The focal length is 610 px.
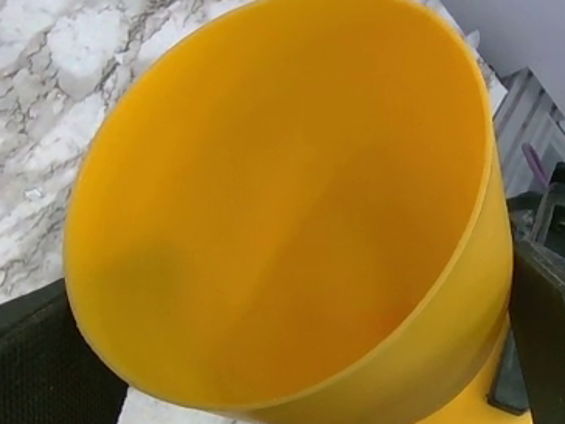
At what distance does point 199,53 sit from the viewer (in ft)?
0.428

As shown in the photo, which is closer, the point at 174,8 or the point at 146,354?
the point at 146,354

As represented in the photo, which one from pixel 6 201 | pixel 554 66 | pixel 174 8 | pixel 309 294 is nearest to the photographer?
pixel 309 294

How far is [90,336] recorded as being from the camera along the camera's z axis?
103 millimetres

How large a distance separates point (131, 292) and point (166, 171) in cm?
2.9

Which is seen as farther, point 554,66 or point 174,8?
point 554,66

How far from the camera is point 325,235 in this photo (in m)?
0.165

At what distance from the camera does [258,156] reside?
5.94 inches

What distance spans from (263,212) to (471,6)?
68.4 cm

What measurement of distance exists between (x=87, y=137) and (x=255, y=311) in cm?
32.6

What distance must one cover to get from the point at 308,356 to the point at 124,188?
0.212ft

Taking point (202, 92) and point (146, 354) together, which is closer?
point (146, 354)

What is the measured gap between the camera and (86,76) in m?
0.455

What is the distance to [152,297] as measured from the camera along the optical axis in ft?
0.430

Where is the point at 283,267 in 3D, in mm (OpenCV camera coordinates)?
(1, 15, 164)

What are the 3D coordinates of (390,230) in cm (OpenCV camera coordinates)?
(2.9, 0.5, 16.3)

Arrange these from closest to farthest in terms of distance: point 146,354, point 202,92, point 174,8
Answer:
point 146,354 < point 202,92 < point 174,8

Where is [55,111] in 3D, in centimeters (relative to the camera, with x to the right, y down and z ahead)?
(-15.6, -7.0, 43.8)

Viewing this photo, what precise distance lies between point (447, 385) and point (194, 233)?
68 millimetres

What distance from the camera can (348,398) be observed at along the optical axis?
0.091 m

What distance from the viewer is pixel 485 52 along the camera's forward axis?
2.545 feet

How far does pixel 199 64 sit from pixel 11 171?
1.065 feet

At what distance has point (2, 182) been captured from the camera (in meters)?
0.412
